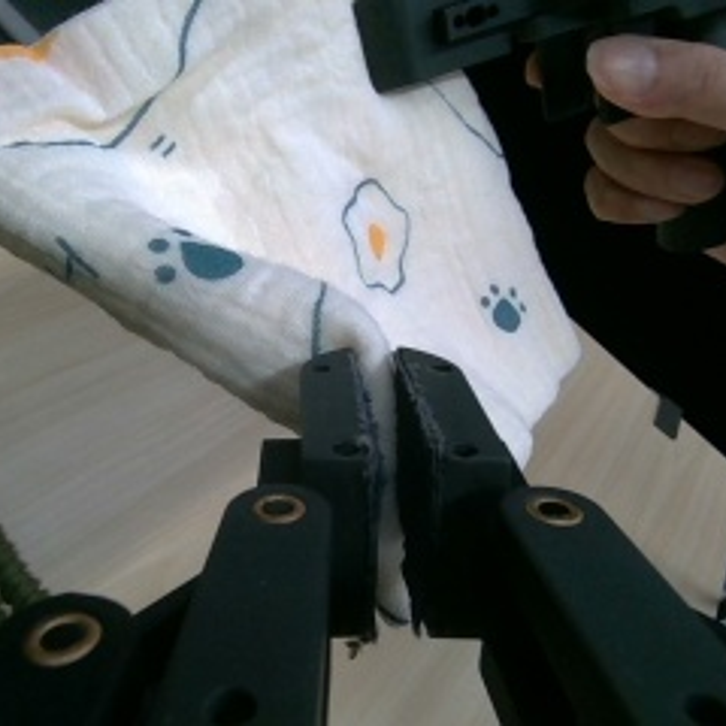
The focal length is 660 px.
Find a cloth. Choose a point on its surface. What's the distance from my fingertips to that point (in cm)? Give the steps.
Where the fingertips would meet: pixel (373, 406), depth ≈ 11.4 cm
Cloth: pixel (276, 210), depth ≈ 16.0 cm
Forward = object depth − fingertip depth = 16.0 − 11.4 = 4.6 cm
Right of the fingertips ≈ -2.0 cm
Down from the fingertips ≈ -4.5 cm
Distance = √(forward² + right² + down²) = √(4.6² + (-2.0)² + (-4.5)²) = 6.7 cm
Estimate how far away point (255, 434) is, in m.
0.361
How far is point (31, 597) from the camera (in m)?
0.160
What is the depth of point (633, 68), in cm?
17.5
